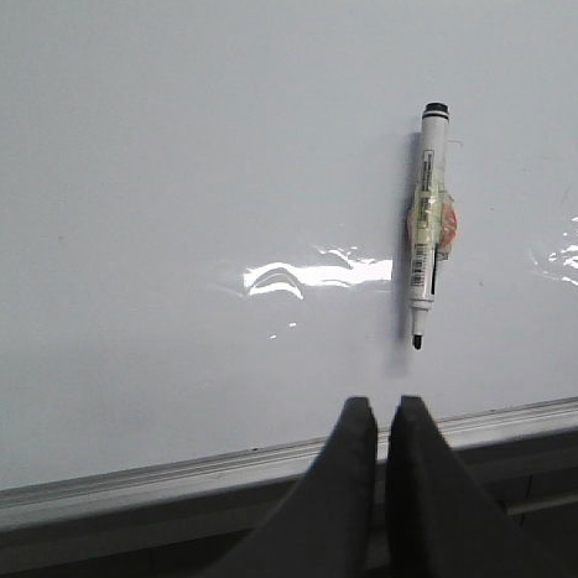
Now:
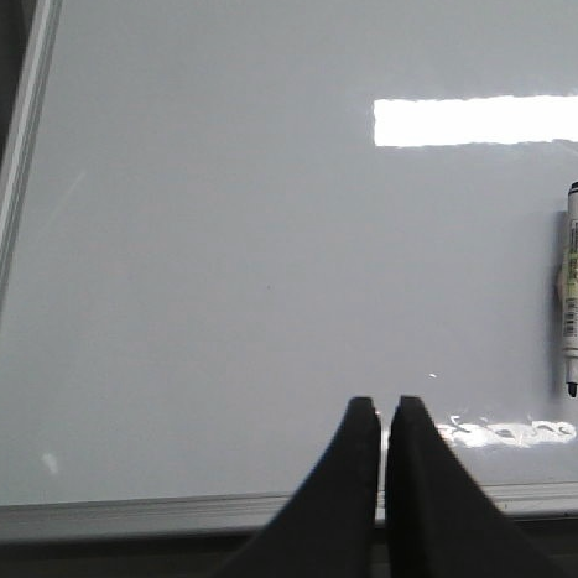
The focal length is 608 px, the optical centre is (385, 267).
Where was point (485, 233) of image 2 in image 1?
[329, 161]
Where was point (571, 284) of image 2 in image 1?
[420, 227]
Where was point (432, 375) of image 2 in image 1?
[269, 331]
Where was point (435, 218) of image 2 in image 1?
[269, 143]
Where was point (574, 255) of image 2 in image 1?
[426, 194]
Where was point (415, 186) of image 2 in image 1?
[243, 100]
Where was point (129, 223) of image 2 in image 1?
out of view
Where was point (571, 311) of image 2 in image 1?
[419, 258]
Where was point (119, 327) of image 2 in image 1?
out of view
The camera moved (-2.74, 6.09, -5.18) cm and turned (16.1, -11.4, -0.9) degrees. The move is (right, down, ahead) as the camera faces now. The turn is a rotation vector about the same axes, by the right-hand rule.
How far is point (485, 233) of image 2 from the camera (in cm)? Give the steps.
Same point in image 1: (329, 161)
Lens distortion: small
Without the rotation = (329, 161) rotated by (-16.1, 11.4, 0.9) degrees = (451, 334)
Disparity in y = 334 - 233 = 101 px
Pixels from centre = 334 - 267 = 67 px
Depth = (focal length * move down - pixels from centre * move ahead) / disparity = (608 * 6.09 - 67 * (-5.18)) / 101 = (3702.72 - (-347.06)) / 101 = 4049.78 / 101 = 40.1 cm
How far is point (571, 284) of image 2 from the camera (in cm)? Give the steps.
Same point in image 1: (420, 227)
Lens distortion: small
Without the rotation = (420, 227) rotated by (-16.1, 11.4, 0.9) degrees = (547, 404)
Disparity in y = 404 - 284 = 120 px
Pixels from centre = 404 - 267 = 137 px
Depth = (focal length * move down - pixels from centre * move ahead) / disparity = (608 * 6.09 - 137 * (-5.18)) / 120 = (3702.72 - (-709.66)) / 120 = 4412.38 / 120 = 36.8 cm
